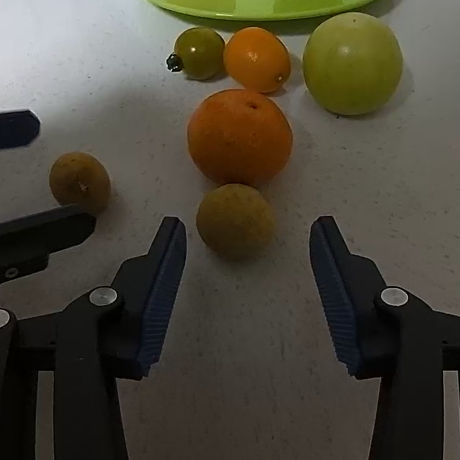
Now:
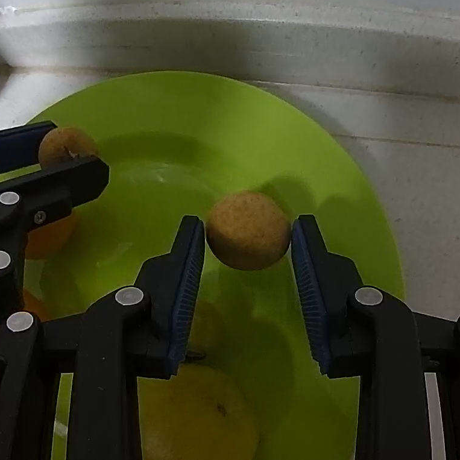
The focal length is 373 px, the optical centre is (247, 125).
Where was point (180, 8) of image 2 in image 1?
out of view
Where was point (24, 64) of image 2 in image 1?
out of view
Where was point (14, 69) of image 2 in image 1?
out of view
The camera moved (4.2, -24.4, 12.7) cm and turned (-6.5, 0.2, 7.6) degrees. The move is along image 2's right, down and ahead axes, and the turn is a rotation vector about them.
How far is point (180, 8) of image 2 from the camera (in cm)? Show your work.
In image 1: out of view, so can't triangulate
Estimated depth ≈ 17.8 cm
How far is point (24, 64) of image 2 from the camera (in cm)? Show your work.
In image 1: out of view, so can't triangulate
Estimated depth ≈ 23.6 cm
